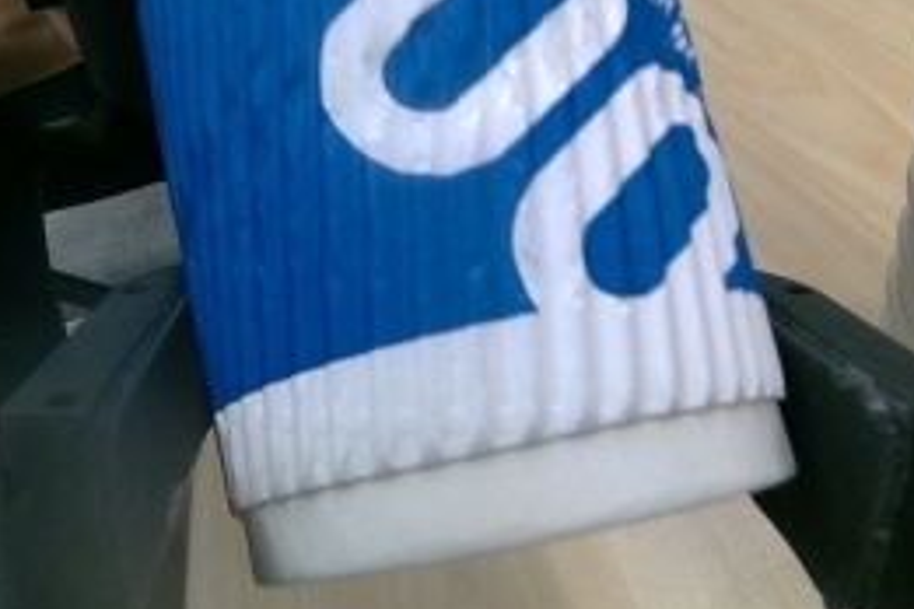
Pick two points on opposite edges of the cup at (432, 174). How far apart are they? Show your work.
True size ≈ 4.9 cm
Edge pixels: (179, 222), (709, 123)
Size in pixels = √((709 - 179)² + (222 - 123)²) = 539 px
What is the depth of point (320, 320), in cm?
6.1
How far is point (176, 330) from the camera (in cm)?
7.9
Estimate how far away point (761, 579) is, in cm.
16.4
